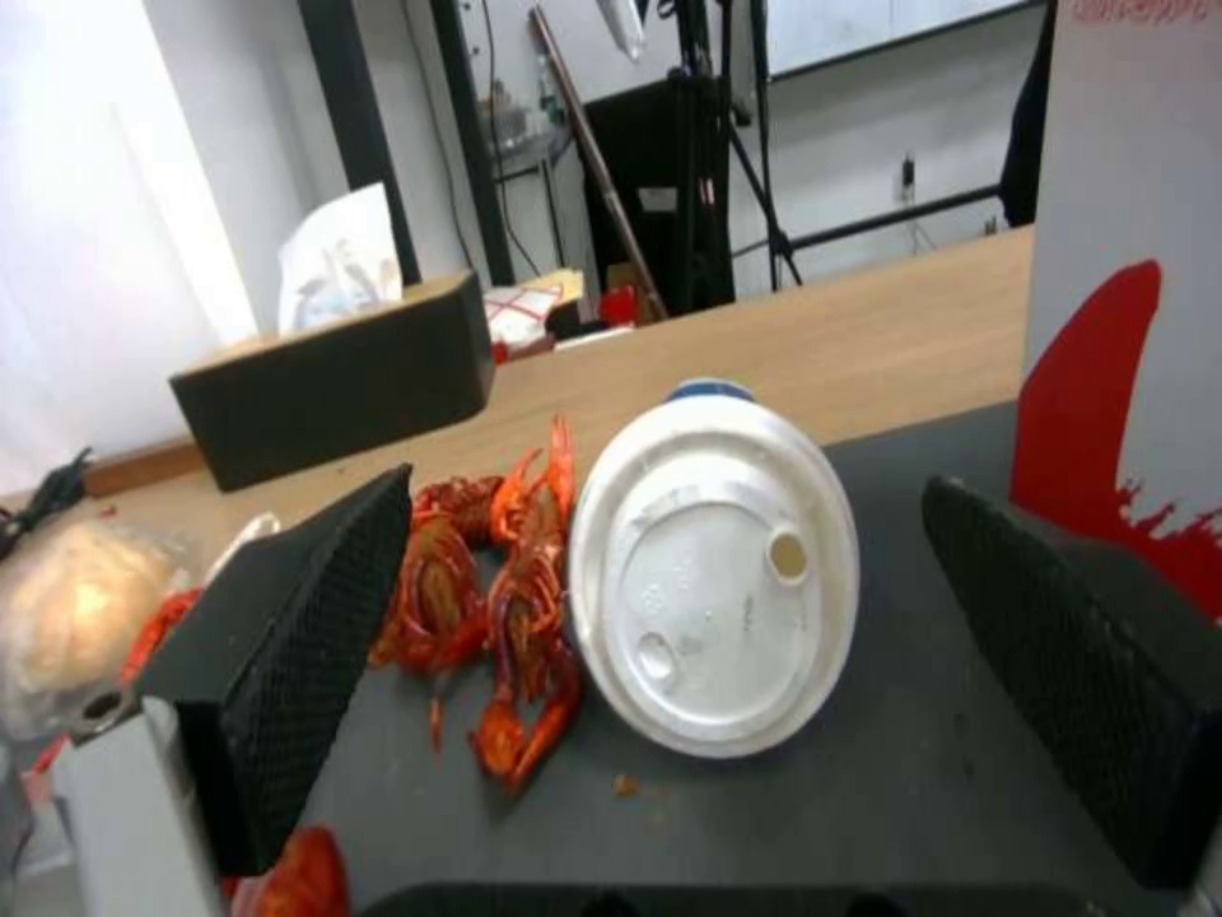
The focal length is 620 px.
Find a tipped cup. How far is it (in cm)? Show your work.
Position in the image: (713, 591)
Opposite edges: (568, 569), (859, 569)
Size in pixels = 859 - 568 = 291 px
Physical size ≈ 8.8 cm
Distance = focal length × physical size / size in pixels = 620 × 8.8 / 291 = 18.7 cm
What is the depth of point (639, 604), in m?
0.189
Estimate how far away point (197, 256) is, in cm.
53.6
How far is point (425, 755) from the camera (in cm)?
24.0
